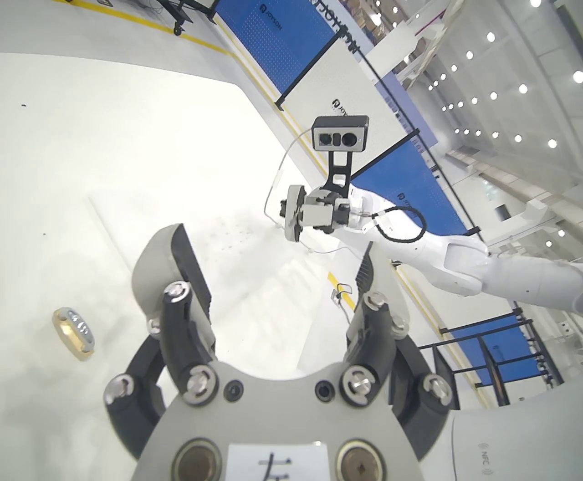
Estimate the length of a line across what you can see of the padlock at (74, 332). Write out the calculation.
True size ≈ 2.3 cm
Endpoints: (62, 341), (86, 324)
Size in the image = √((86 - 62)² + (341 - 324)²) = 29 px
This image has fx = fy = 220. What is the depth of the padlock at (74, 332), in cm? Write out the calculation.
Distance from the camera = focal length × true size / size in the image = 220 × 2.3 / 29 = 17.4 cm
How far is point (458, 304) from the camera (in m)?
3.690
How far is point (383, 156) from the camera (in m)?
2.804
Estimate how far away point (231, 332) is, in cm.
30.4
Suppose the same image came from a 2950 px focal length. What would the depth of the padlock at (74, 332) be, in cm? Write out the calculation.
Distance from the camera = focal length × true size / size in the image = 2950 × 2.3 / 29 = 234.0 cm
